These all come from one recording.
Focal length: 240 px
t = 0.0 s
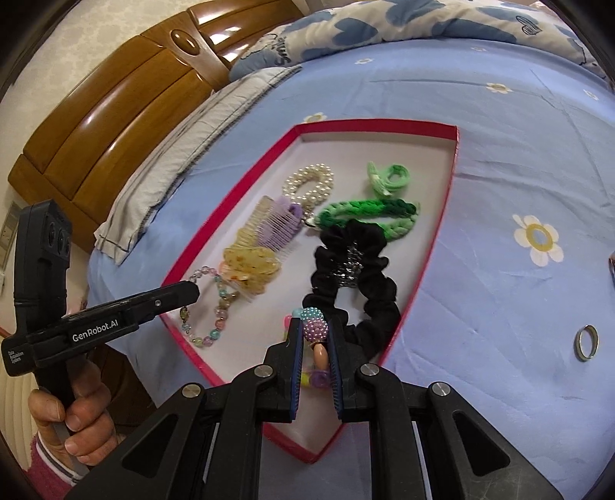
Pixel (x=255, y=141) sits 0.369m from the camera.
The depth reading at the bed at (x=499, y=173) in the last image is 0.154m.
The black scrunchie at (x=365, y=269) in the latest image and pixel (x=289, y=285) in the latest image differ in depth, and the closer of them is the black scrunchie at (x=365, y=269) in the latest image.
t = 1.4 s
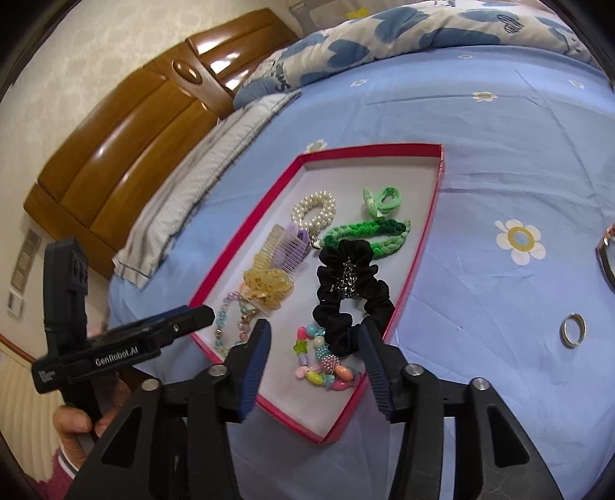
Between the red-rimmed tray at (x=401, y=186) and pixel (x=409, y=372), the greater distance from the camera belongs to the red-rimmed tray at (x=401, y=186).
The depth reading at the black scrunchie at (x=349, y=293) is 0.180m.
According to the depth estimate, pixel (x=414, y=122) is 0.283m from the camera.
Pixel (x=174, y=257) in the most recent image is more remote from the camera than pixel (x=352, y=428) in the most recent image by 0.293m.
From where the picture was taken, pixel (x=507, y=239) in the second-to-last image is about 0.127m away.
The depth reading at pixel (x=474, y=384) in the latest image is 0.062m.
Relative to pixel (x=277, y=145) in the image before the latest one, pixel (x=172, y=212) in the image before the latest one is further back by 0.095m.
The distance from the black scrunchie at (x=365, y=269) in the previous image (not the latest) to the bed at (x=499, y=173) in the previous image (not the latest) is 0.164m.
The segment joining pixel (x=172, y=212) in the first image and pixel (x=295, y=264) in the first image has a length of 0.316m.
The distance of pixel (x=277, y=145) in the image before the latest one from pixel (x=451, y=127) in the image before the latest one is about 0.208m.
